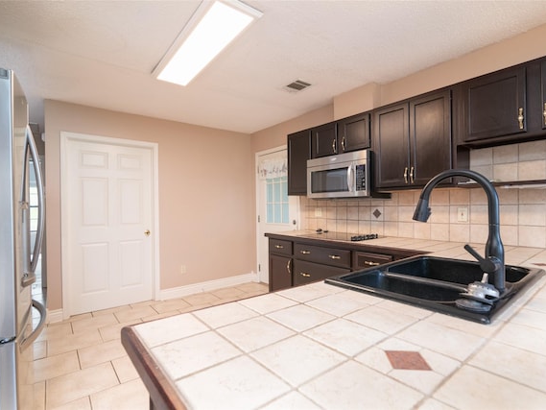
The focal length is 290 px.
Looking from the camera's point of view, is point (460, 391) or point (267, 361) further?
point (267, 361)

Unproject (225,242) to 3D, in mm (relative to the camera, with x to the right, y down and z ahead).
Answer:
(-737, 580, 4527)

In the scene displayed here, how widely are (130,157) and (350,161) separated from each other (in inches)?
109

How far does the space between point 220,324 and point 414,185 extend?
6.94ft

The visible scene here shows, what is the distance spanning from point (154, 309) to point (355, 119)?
3.14 m

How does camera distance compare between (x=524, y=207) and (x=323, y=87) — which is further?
(x=323, y=87)

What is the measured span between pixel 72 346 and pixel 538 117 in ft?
13.0

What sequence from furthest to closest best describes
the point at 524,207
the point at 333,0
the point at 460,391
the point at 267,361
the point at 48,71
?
1. the point at 48,71
2. the point at 524,207
3. the point at 333,0
4. the point at 267,361
5. the point at 460,391

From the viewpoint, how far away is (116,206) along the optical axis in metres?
3.68

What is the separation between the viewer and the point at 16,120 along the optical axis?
1273mm

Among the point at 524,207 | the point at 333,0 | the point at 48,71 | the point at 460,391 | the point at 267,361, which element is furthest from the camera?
the point at 48,71

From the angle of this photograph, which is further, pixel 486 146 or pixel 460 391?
pixel 486 146

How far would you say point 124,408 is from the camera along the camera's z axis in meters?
1.79

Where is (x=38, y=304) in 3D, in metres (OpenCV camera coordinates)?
(-1.24, 0.53, 1.58)

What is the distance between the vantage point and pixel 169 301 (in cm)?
383

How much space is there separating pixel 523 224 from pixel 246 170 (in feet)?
11.8

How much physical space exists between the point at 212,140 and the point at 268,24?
104 inches

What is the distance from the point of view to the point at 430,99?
2279mm

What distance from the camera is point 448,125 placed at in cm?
217

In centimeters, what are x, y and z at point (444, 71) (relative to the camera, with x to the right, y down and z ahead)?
(147, -114, 245)

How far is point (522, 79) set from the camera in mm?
1799

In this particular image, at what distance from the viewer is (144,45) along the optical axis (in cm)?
218

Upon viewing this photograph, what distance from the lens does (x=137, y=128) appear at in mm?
3767
